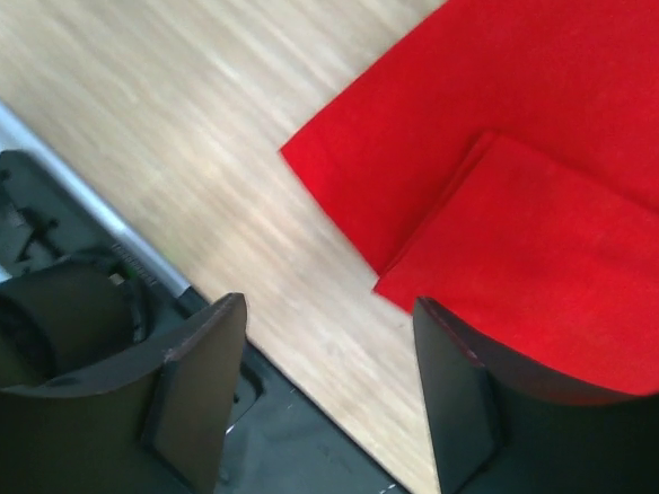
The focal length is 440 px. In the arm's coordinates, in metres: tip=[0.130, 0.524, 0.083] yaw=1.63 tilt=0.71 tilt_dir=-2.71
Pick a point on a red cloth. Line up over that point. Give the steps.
Red cloth: pixel (577, 69)
Where the gripper would land: (368, 263)
Error right in the image ≈ 0.080 m
Error up in the image ≈ 0.083 m
Image right, in the arm's axes = (cos(yaw), sin(yaw)) = (cos(1.63), sin(1.63)) = (-0.059, 0.998)
Image up, in the arm's axes = (-sin(yaw), cos(yaw)) = (-0.998, -0.059)
Move = error right × image right + error up × image up = 0.080 × (-0.059, 0.998) + 0.083 × (-0.998, -0.059) = (-0.088, 0.075) m
Goal = tip + move = (0.130, 0.524) + (-0.088, 0.075) = (0.042, 0.599) m
Length of the move = √((-0.088)² + 0.075²) = 0.116 m
Lined up already (within 0.02 m)? 0.116 ≥ 0.02, so no
